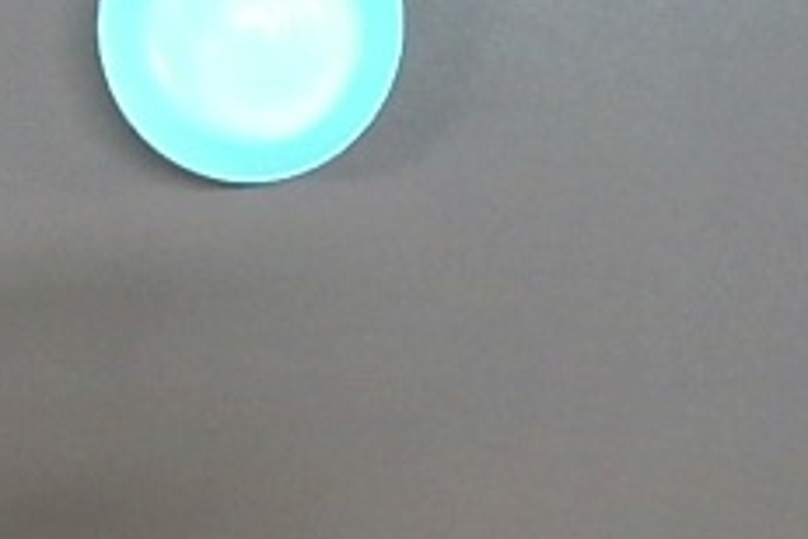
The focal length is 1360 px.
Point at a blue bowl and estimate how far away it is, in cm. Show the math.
Pixel: (250, 26)
Edge pixels: (96, 26), (404, 26)
Apparent size = 404 - 96 = 308 px
Physical size ~ 12.2 cm
Distance = focal length * physical size / apparent size = 1360 * 12.2 / 308 = 53.9 cm
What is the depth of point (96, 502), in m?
0.61
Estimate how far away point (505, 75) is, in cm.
56.7
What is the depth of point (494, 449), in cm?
60.2
